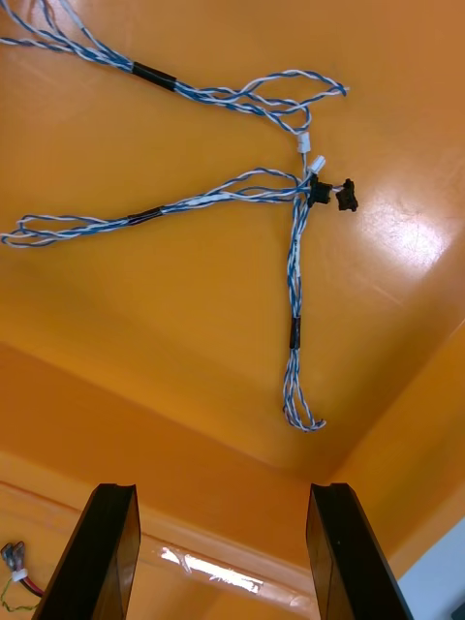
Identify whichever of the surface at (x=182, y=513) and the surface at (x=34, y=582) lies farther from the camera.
the surface at (x=34, y=582)
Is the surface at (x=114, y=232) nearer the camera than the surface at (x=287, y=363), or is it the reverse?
the surface at (x=114, y=232)
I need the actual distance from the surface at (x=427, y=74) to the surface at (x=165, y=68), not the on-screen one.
approx. 12.3 centimeters
